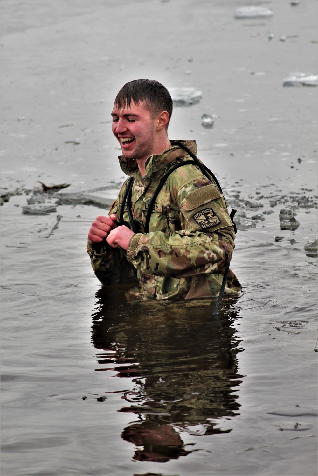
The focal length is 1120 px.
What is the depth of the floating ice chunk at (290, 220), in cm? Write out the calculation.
Edges: (289, 209), (289, 230)
Physical size: about 22.4 cm
Apparent size = 230 - 209 = 21 px
Depth = focal length * physical size / apparent size = 1120 * 22.4 / 21 = 1194.7 cm
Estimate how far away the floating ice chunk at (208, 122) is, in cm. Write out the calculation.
Edges: (207, 114), (207, 128)
Physical size: about 25.5 cm
Apparent size = 128 - 114 = 14 px
Depth = focal length * physical size / apparent size = 1120 * 25.5 / 14 = 2040.0 cm
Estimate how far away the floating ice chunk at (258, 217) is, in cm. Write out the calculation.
Edges: (251, 217), (265, 218)
Physical size: about 15.5 cm
Apparent size = sqrt((265 - 251)^2 + (218 - 217)^2) = 14 px
Depth = focal length * physical size / apparent size = 1120 * 15.5 / 14 = 1240.0 cm
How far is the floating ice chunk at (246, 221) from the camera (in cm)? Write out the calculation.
Edges: (234, 221), (255, 221)
Physical size: about 23.0 cm
Apparent size = 255 - 234 = 21 px
Depth = focal length * physical size / apparent size = 1120 * 23.0 / 21 = 1226.7 cm
